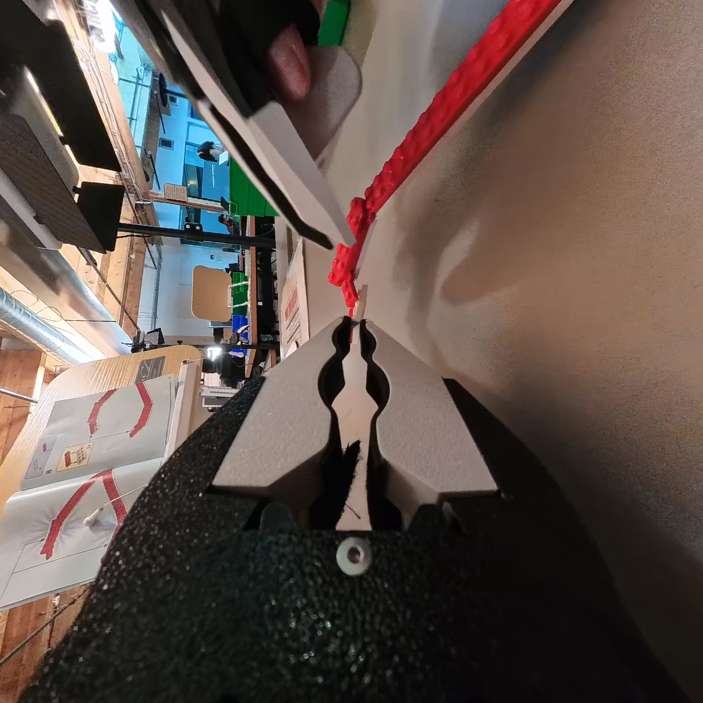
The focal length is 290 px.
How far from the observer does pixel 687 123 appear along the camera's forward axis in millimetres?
68

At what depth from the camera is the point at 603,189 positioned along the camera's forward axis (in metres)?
0.084

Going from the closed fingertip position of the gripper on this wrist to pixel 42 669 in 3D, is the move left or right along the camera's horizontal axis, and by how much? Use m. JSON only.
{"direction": "left", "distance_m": 0.043}

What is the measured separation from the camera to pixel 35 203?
0.451 metres

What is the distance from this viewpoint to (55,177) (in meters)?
0.410

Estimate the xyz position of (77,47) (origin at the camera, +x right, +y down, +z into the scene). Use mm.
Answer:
(-3952, -4385, 4253)

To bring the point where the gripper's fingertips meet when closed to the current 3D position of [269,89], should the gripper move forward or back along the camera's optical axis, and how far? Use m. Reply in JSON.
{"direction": "back", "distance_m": 0.043}

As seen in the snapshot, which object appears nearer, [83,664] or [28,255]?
[83,664]

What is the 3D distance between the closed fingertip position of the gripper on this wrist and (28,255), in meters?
4.152

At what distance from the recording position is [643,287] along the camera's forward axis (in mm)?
75

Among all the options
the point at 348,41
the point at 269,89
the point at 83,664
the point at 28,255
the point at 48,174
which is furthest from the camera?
the point at 28,255

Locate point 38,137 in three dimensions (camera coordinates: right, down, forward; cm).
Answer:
(-52.4, -35.9, 49.5)

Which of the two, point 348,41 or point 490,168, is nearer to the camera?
point 490,168

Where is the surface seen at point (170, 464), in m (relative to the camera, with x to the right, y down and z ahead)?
(-0.042, 0.026, 0.068)

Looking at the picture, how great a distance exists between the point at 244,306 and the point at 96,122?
168.9 cm

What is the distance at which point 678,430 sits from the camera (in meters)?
0.069

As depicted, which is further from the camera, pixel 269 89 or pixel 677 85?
pixel 269 89

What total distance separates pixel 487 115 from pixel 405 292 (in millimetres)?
87

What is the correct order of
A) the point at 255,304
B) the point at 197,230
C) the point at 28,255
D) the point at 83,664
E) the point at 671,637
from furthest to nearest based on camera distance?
the point at 28,255 > the point at 255,304 > the point at 197,230 > the point at 671,637 > the point at 83,664

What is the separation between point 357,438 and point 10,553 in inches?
15.66

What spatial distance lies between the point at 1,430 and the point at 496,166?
5.161 metres

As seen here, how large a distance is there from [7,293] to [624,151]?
3833 mm

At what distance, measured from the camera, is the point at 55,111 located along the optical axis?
1.664ft

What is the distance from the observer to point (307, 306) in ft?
1.340

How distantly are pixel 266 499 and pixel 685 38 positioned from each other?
14.2cm

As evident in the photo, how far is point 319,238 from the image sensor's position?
18.8cm

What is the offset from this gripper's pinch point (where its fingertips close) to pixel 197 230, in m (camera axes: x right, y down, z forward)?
(-0.346, -0.256, 0.511)
